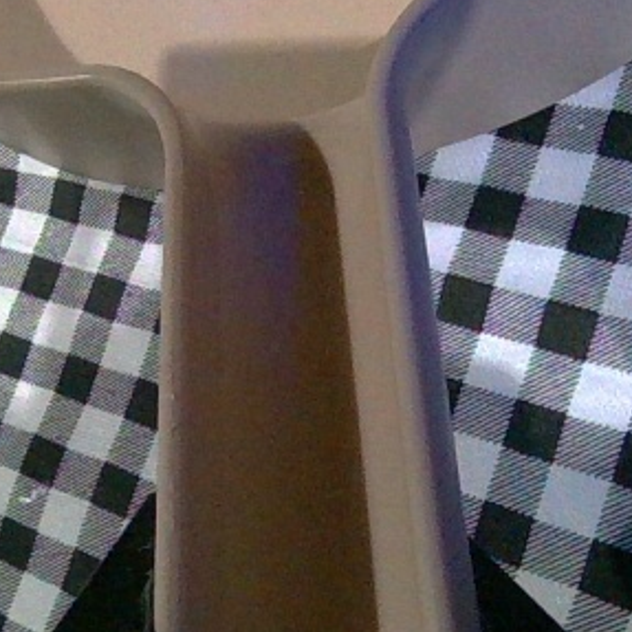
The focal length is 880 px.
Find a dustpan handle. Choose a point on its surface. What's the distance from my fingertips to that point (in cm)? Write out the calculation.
Where the fingertips would meet: at (287, 513), depth: about 10.2 cm
Dustpan handle: at (316, 602), depth: about 8.9 cm
Forward = object depth - fingertip depth = 8.9 - 10.2 = -1.3 cm
Right of the fingertips: about 0.2 cm
Down from the fingertips: about 0.6 cm
Total distance = sqrt(forward^2 + right^2 + down^2) = sqrt((-1.3)^2 + 0.2^2 + 0.6^2) = 1.4 cm
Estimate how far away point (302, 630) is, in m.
0.09
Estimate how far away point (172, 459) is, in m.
0.08
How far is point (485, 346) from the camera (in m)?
0.18
